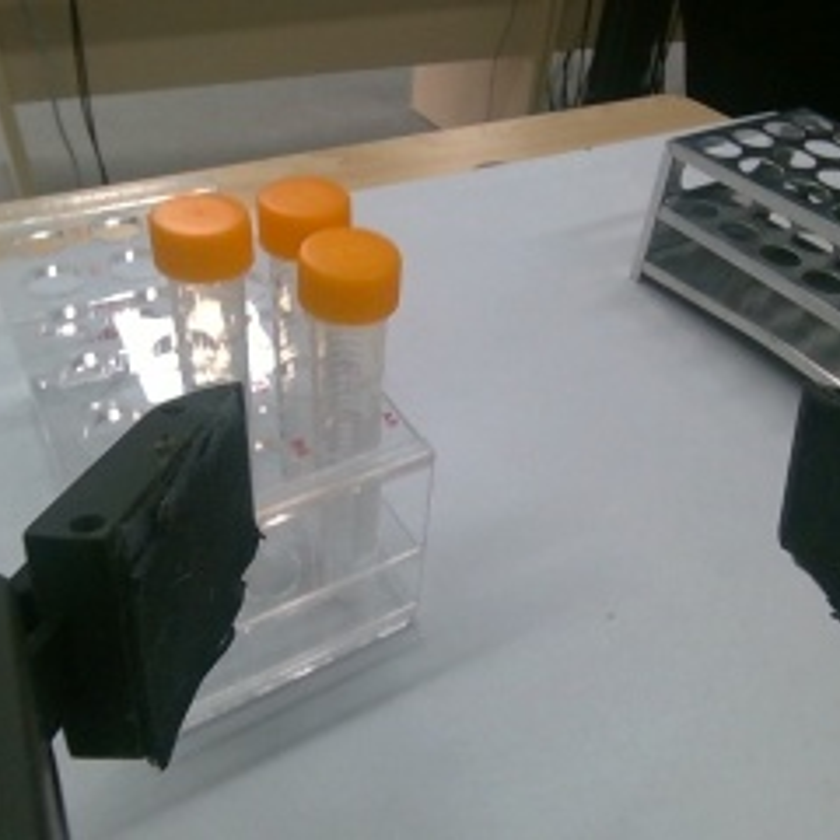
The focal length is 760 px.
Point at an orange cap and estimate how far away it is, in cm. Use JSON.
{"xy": [197, 222], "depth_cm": 15.5}
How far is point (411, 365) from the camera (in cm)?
32.0
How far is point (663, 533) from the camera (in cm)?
26.4
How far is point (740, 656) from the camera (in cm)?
23.1
